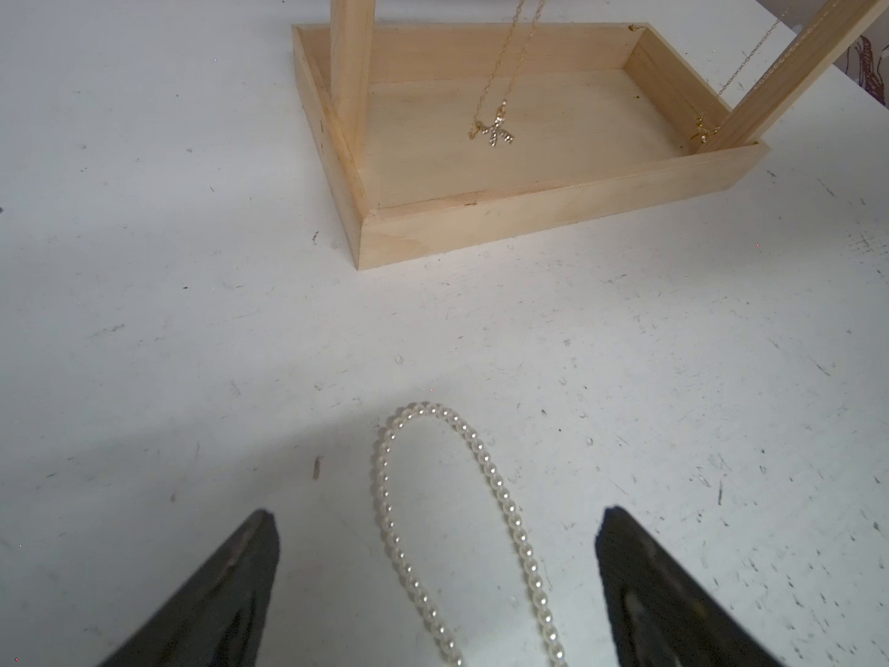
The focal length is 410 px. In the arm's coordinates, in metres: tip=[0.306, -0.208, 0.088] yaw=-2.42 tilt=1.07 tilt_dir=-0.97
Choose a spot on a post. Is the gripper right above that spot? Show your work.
Post: at (821, 45)
Where the gripper would land: (393, 550)
Offset right in the picture: about 0.225 m
Offset up in the picture: about 0.235 m
Picture right, in the arm's axes = (cos(yaw), sin(yaw)) = (cos(-2.42), sin(-2.42)) = (-0.751, -0.661)
Picture up, in the arm's axes = (-sin(yaw), cos(yaw)) = (0.661, -0.751)
Move = offset right * picture right + offset up * picture up = 0.225 * (-0.751, -0.661) + 0.235 * (0.661, -0.751) = (-0.014, -0.325) m
Target = tip + move = (0.306, -0.208) + (-0.014, -0.325) = (0.292, -0.533) m
Length of the move = sqrt((-0.014)^2 + (-0.325)^2) = 0.325 m
Lined up (within 0.02 m)? 0.325 >= 0.02, so no
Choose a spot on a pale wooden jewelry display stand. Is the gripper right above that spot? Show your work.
Pale wooden jewelry display stand: at (404, 116)
Where the gripper would land: (393, 550)
Offset right in the picture: about -0.007 m, after correcting for the viewing angle (in raw pixels, the point is right of the landing spot)
Offset up in the picture: about 0.242 m
Picture right, in the arm's axes = (cos(yaw), sin(yaw)) = (cos(-2.42), sin(-2.42)) = (-0.751, -0.661)
Picture up, in the arm's axes = (-sin(yaw), cos(yaw)) = (0.661, -0.751)
Move = offset right * picture right + offset up * picture up = -0.007 * (-0.751, -0.661) + 0.242 * (0.661, -0.751) = (0.165, -0.177) m
Target = tip + move = (0.306, -0.208) + (0.165, -0.177) = (0.471, -0.385) m
Length of the move = sqrt(0.165^2 + (-0.177)^2) = 0.242 m
Lined up (within 0.02 m)? 0.242 >= 0.02, so no
